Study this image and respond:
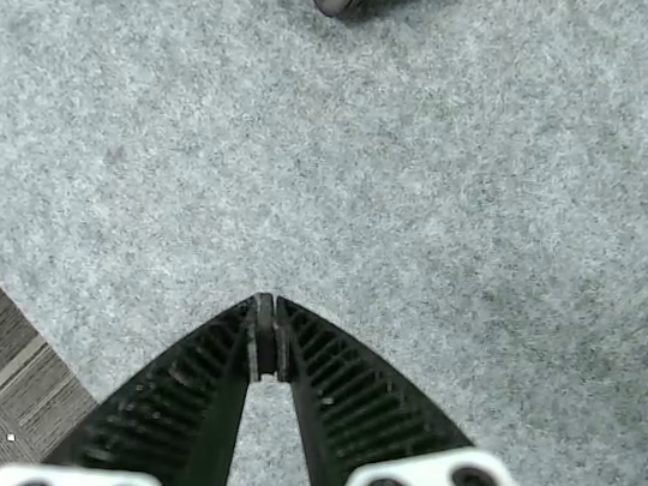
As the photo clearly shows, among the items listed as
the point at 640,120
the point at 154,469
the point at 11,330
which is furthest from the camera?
the point at 11,330

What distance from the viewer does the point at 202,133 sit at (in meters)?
0.23

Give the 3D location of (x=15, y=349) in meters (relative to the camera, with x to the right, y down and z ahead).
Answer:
(-0.728, 0.252, 1.264)

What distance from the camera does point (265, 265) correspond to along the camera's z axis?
227mm

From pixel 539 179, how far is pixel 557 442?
99 mm

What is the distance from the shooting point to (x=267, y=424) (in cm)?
23.3

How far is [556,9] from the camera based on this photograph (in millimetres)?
196

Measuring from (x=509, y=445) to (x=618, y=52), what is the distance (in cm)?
14.9

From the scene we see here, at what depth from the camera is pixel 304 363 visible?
0.11 meters

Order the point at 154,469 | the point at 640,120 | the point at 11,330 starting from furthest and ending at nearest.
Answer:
the point at 11,330 > the point at 640,120 > the point at 154,469

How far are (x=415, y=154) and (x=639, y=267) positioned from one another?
0.287 feet

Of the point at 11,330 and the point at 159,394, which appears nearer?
the point at 159,394

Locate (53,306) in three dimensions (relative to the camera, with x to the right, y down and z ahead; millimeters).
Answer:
(-123, 29, 243)

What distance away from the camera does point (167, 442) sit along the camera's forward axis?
0.08 metres

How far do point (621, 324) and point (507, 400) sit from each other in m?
0.05

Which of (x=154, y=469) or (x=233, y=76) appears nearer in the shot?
(x=154, y=469)

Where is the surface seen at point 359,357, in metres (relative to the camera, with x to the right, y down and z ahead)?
(0.007, 0.022, 0.108)

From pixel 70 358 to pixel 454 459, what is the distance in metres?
0.21

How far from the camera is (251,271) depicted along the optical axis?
0.749ft

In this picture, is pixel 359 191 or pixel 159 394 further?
pixel 359 191

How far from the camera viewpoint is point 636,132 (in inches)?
7.74

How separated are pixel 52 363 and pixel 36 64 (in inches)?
47.21

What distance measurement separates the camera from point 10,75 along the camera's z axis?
23.7 cm
